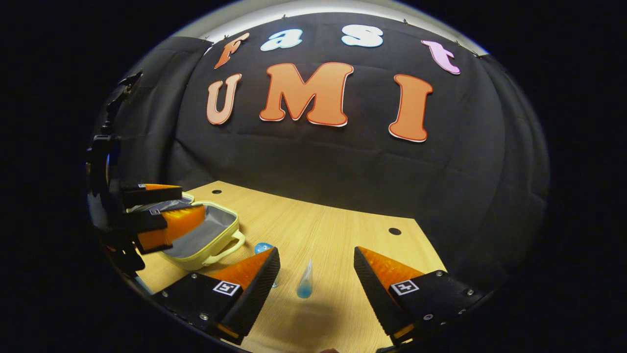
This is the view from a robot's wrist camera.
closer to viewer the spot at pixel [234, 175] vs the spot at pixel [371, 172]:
spot at pixel [371, 172]
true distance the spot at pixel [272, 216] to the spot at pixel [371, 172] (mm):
418
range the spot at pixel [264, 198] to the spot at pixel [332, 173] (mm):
333
